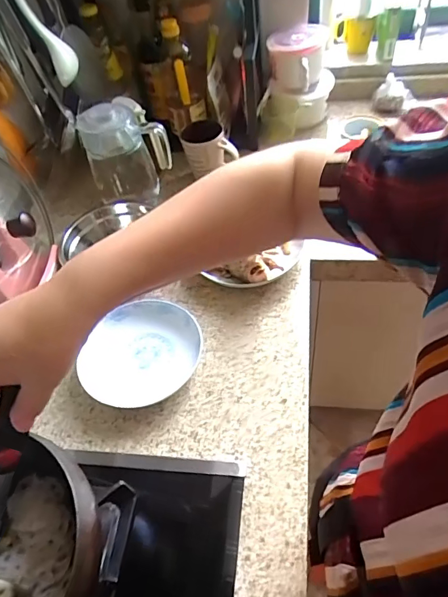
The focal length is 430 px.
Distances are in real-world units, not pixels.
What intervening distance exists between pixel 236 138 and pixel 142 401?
0.730 metres

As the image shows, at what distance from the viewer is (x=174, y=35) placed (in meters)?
0.892

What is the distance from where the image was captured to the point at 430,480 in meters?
0.215

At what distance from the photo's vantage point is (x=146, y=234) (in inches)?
12.49

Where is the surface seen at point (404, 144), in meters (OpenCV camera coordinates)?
(0.113, -0.096, 0.273)

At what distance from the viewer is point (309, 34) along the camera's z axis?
1031 millimetres

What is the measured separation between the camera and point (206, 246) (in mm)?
353

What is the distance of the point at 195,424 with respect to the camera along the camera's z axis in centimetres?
64.1

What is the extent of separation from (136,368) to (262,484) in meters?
0.275

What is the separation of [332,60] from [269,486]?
115.6 cm

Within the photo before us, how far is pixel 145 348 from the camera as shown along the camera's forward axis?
28.59 inches

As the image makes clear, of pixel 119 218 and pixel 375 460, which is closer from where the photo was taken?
pixel 375 460

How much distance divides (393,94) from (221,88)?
461 mm

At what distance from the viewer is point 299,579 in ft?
1.645

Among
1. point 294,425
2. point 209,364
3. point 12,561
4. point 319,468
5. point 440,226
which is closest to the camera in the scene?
point 440,226

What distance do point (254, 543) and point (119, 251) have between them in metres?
0.427

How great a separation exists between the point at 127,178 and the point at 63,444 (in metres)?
0.522

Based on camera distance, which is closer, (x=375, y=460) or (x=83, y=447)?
(x=375, y=460)

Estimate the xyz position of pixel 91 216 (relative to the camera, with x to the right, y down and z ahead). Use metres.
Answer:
(-0.237, -0.144, 0.788)

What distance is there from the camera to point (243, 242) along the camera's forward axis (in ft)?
1.173

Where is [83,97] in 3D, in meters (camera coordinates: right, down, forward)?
(-0.283, -0.403, 0.905)

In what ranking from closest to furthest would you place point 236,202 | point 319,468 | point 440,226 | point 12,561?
point 440,226
point 236,202
point 12,561
point 319,468
